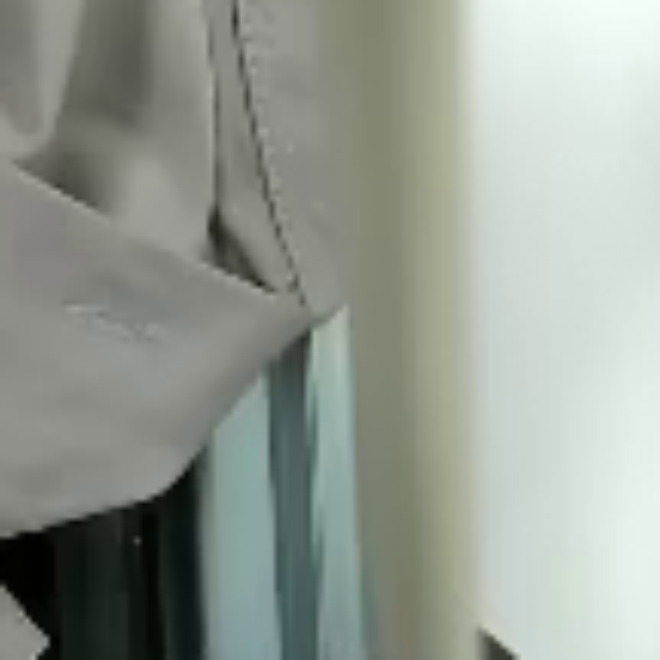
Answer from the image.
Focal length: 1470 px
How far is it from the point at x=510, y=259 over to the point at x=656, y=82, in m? 0.049 m
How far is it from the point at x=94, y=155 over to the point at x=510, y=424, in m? 0.095 m
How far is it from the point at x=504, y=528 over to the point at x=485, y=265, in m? 0.052 m
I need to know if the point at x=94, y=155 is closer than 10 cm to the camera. no
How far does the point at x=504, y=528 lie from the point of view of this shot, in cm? Estimated at 28.6 cm.
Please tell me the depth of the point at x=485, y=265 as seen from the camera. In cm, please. Depth: 28.3 cm.
